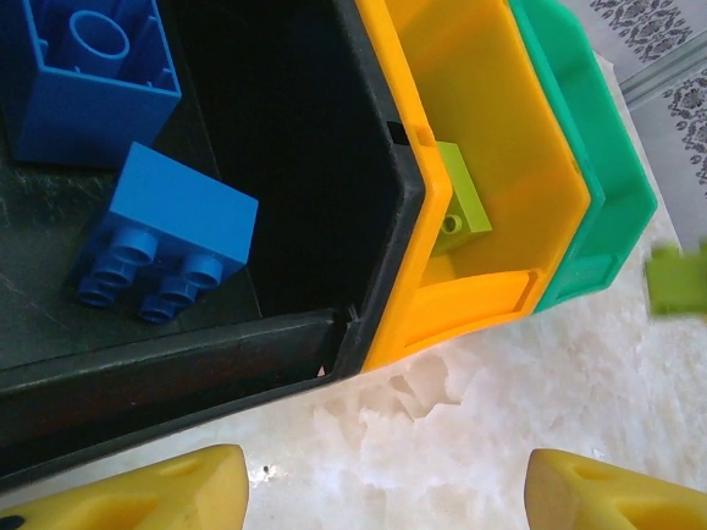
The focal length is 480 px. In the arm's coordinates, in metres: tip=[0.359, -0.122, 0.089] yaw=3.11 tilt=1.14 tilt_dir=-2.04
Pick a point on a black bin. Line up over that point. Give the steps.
Black bin: at (286, 115)
Where the gripper would land: (213, 499)
Gap right in the image ≈ -0.021 m, ignoring height (the point only appears right of the landing spot because of the viewpoint)
Gap up in the image ≈ 0.104 m
Image right, in the arm's axes = (cos(yaw), sin(yaw)) = (cos(3.11), sin(3.11)) = (-1.000, 0.032)
Image up, in the arm's axes = (-sin(yaw), cos(yaw)) = (-0.032, -1.000)
Move = gap right × image right + gap up × image up = -0.021 × (-1.000, 0.032) + 0.104 × (-0.032, -1.000) = (0.018, -0.105) m
New position = tip + move = (0.359, -0.122) + (0.018, -0.105) = (0.377, -0.227) m
Length of the move = √(0.018² + (-0.105)²) = 0.107 m
Lined up to begin with (within 0.02 m)? 0.107 ≥ 0.02, so no
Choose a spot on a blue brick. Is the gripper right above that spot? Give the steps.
Blue brick: at (172, 237)
Where the gripper would land: (213, 499)
Gap right in the image ≈ -0.043 m
Gap up in the image ≈ 0.049 m
Image right, in the arm's axes = (cos(yaw), sin(yaw)) = (cos(3.11), sin(3.11)) = (-1.000, 0.032)
Image up, in the arm's axes = (-sin(yaw), cos(yaw)) = (-0.032, -1.000)
Move = gap right × image right + gap up × image up = -0.043 × (-1.000, 0.032) + 0.049 × (-0.032, -1.000) = (0.041, -0.050) m
New position = tip + move = (0.359, -0.122) + (0.041, -0.050) = (0.400, -0.172) m
Length of the move = √(0.041² + (-0.050)²) = 0.065 m
Lined up (within 0.02 m)? 0.065 ≥ 0.02, so no
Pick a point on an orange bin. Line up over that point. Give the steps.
Orange bin: at (452, 54)
Where the gripper would land: (213, 499)
Gap right in the image ≈ 0.059 m
Gap up in the image ≈ 0.209 m
Image right, in the arm's axes = (cos(yaw), sin(yaw)) = (cos(3.11), sin(3.11)) = (-1.000, 0.032)
Image up, in the arm's axes = (-sin(yaw), cos(yaw)) = (-0.032, -1.000)
Move = gap right × image right + gap up × image up = 0.059 × (-1.000, 0.032) + 0.209 × (-0.032, -1.000) = (-0.066, -0.207) m
New position = tip + move = (0.359, -0.122) + (-0.066, -0.207) = (0.293, -0.329) m
Length of the move = √((-0.066)² + (-0.207)²) = 0.217 m
Lined up to begin with (within 0.02 m)? 0.217 ≥ 0.02, so no
